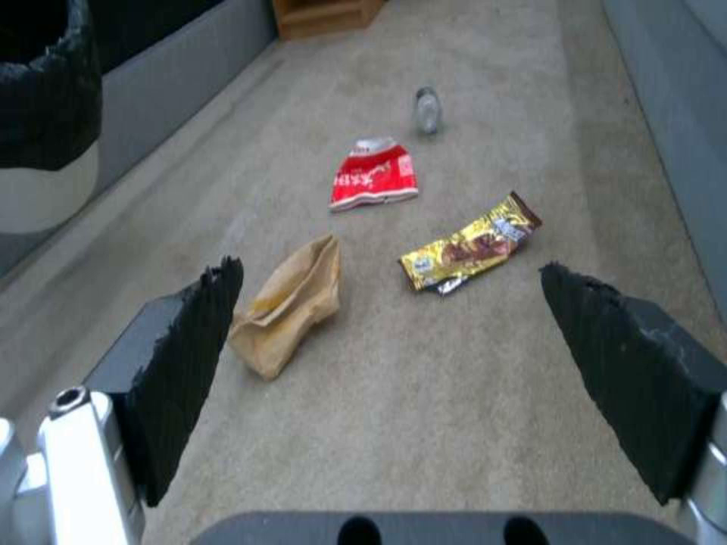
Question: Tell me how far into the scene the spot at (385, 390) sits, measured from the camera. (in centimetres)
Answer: About 44.5 cm.

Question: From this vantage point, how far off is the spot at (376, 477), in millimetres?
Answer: About 383 mm.

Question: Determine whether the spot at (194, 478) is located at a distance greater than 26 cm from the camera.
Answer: Yes.

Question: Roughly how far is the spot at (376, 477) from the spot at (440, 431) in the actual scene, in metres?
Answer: About 0.078 m.

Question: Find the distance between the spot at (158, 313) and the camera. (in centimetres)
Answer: About 8.4 cm.

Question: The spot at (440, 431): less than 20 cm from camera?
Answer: No.

